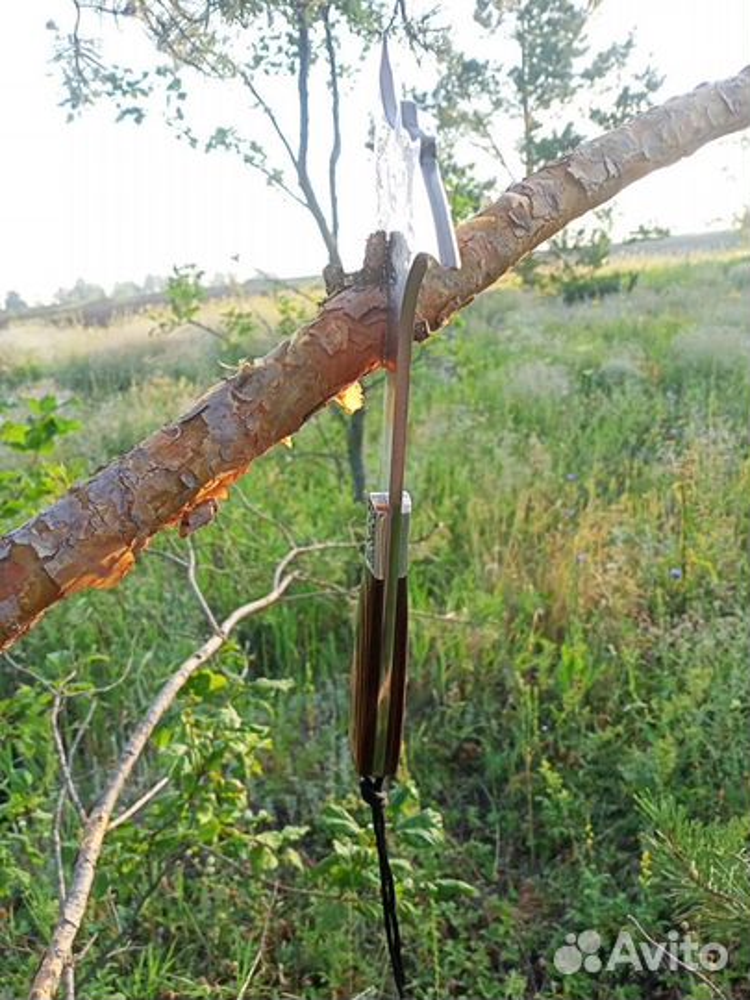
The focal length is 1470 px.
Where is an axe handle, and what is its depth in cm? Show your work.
Location: (376, 682)
Edge pixels: (375, 776), (382, 580)
Size in the image = sqrt((382 - 375)^2 + (776 - 580)^2) = 196 px
True size ≈ 10.1 cm
Distance = focal length * true size / size in the image = 1470 * 10.1 / 196 = 75.8 cm
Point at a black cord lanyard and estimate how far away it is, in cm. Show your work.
Location: (386, 878)
Edge pixels: (371, 778), (402, 999)
Size in the image = sqrt((402 - 371)^2 + (999 - 778)^2) = 223 px
True size ≈ 11.7 cm
Distance = focal length * true size / size in the image = 1470 * 11.7 / 223 = 77.1 cm
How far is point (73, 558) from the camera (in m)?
0.75
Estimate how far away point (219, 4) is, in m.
1.00
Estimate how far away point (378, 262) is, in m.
0.78
